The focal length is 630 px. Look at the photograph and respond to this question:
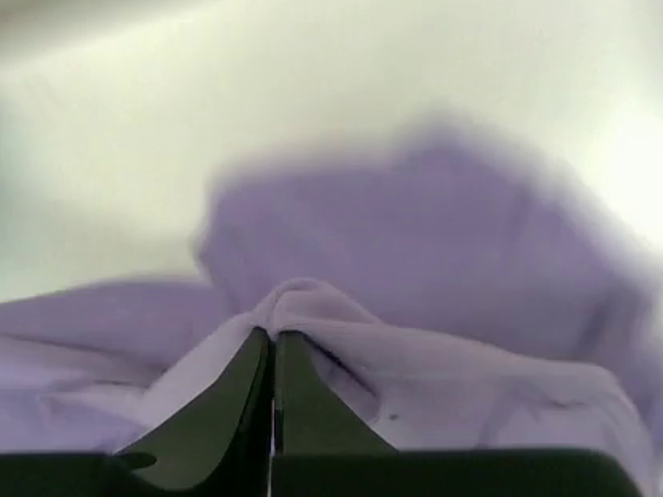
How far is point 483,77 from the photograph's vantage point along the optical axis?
13.59 inches

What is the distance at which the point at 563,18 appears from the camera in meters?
0.33

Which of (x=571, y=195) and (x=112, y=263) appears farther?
(x=112, y=263)

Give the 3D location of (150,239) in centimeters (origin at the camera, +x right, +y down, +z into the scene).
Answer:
(-12.9, -0.6, 44.0)

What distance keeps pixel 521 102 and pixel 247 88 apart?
169 mm

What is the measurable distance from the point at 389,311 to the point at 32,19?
0.36 metres

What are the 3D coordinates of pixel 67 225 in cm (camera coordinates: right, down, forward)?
(-20.3, -1.8, 47.1)

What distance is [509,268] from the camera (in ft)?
1.11

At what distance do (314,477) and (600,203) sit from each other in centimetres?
32.5

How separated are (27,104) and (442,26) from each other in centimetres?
32.7

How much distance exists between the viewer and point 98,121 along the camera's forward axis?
0.45 m

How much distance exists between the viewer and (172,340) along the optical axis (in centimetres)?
38.4

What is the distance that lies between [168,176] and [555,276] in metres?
0.26

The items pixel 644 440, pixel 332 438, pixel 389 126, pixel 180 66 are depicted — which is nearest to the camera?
pixel 332 438

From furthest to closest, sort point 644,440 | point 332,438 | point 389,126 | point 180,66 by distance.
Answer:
point 180,66
point 389,126
point 644,440
point 332,438

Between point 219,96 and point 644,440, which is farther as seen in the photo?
point 219,96

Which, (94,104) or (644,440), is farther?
(94,104)

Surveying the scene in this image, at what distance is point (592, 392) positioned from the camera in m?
0.31

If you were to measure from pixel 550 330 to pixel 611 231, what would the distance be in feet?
0.19

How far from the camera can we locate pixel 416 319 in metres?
0.35

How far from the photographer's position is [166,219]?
1.421 ft

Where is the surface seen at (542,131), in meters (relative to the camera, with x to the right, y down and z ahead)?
(0.110, -0.061, 0.335)

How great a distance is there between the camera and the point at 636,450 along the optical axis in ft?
1.01
